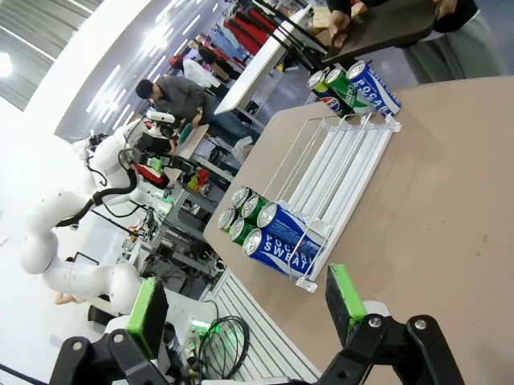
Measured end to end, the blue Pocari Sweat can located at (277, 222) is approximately 5.0 inches.
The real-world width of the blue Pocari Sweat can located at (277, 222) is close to 1.9 inches.
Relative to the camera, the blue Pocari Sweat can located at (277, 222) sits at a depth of 19.1 inches.
